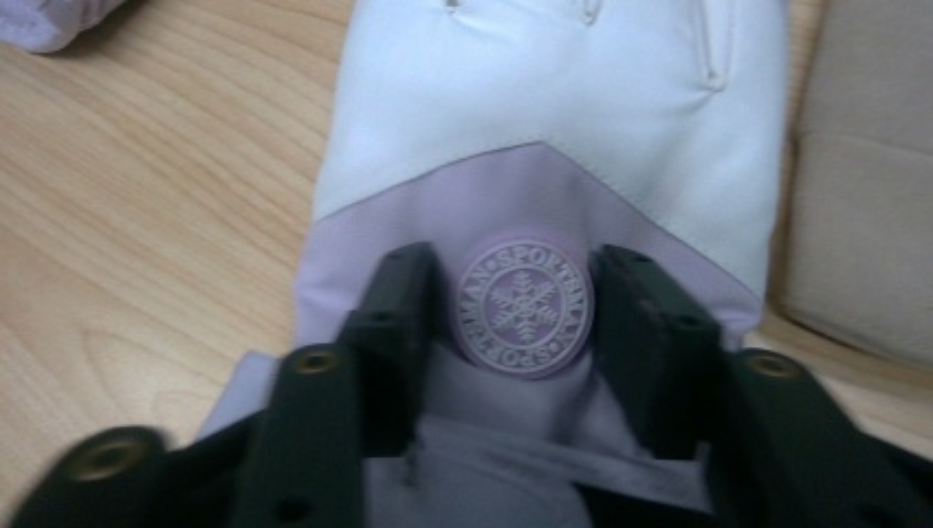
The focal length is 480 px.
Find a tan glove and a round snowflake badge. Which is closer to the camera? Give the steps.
Tan glove: pixel (859, 199), depth ≈ 11.8 cm
Round snowflake badge: pixel (524, 304), depth ≈ 8.8 cm
Depths: 8.8 < 11.8
Closer to the camera: round snowflake badge
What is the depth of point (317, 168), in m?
0.147
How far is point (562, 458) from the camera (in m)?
0.085
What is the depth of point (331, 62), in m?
0.164
